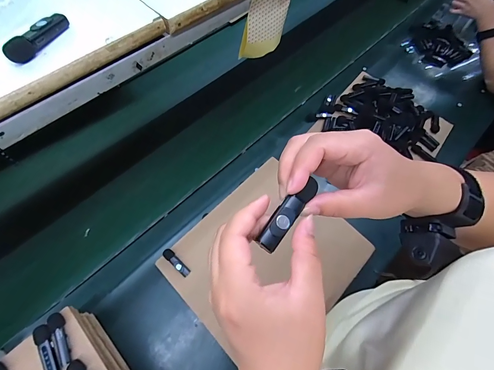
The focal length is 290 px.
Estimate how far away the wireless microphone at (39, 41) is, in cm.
26.7
